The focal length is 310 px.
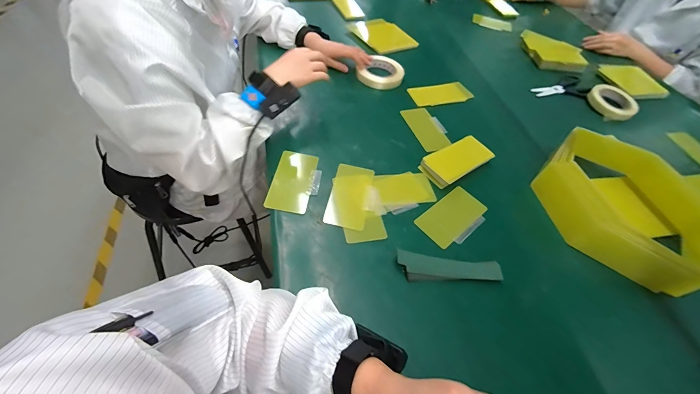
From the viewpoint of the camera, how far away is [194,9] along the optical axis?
0.53 meters

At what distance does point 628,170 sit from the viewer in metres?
0.67

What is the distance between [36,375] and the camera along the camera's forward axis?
17.0cm

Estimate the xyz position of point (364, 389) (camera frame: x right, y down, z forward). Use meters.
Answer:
(0.013, 0.180, 0.288)

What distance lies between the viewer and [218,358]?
0.31 meters

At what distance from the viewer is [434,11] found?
1141mm

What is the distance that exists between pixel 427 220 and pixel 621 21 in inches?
49.83

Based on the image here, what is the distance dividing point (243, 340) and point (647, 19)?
5.103 feet

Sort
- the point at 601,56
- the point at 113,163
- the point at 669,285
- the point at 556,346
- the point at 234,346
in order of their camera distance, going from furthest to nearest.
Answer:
the point at 601,56 → the point at 113,163 → the point at 669,285 → the point at 556,346 → the point at 234,346

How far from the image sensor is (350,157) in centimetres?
62.5

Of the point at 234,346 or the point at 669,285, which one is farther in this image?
the point at 669,285

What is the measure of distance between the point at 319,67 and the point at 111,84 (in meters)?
0.35

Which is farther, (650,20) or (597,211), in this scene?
(650,20)

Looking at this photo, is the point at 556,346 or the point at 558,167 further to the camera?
the point at 558,167

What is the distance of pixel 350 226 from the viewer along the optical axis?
0.51m

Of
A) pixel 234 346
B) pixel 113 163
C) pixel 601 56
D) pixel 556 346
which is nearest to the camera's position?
pixel 234 346

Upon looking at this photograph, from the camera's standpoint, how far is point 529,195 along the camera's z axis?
23.97 inches

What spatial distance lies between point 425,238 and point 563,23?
1497mm

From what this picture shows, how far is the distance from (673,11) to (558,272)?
1.11 m

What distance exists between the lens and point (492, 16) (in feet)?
3.80

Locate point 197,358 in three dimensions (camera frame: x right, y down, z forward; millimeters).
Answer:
(-141, 148, 285)

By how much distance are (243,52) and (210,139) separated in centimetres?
45.0

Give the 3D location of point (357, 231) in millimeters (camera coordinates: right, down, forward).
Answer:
(13, 57, 511)
